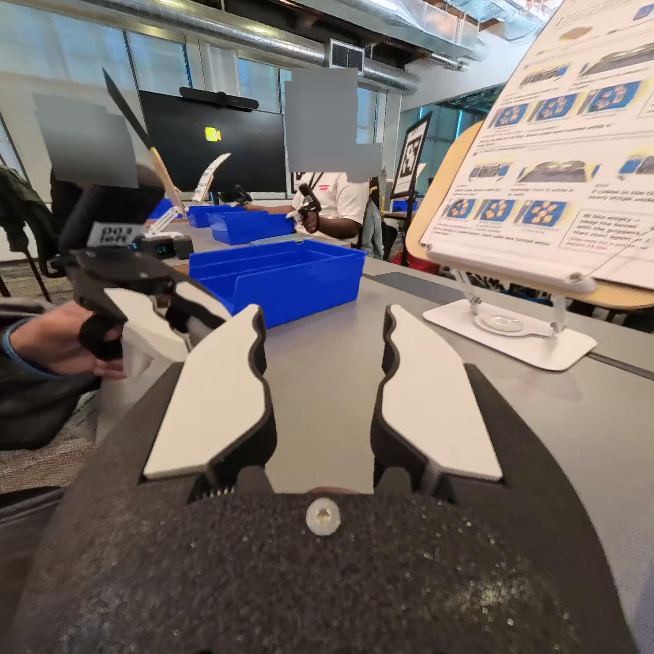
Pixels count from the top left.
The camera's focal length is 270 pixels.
camera to point (233, 215) longer than camera to point (397, 347)?
(A) No
(B) Yes
(B) Yes
If you measured from the camera, would point (13, 117) or point (628, 267) be closer?
(A) point (628, 267)
(B) point (13, 117)
(A) point (628, 267)
Can you tell how far point (240, 334) is from the camera?
(A) 4.0 inches
(B) 6.6 inches
(A) 4.0 inches
Compute the norm of the vector from point (628, 267) to point (13, 117).
(A) 130.4 inches
(B) 222.7 inches
(B) 222.7 inches
